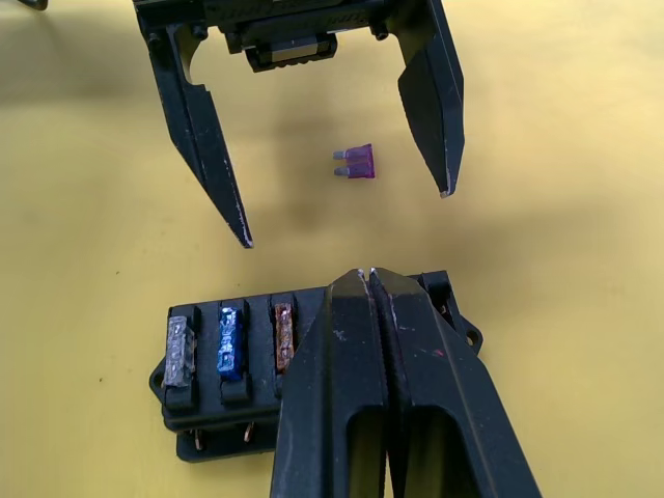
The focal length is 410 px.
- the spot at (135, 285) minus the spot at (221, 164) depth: 2.8 centimeters
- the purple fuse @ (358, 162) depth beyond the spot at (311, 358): 12.2 centimeters
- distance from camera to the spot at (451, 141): 14.3 centimeters
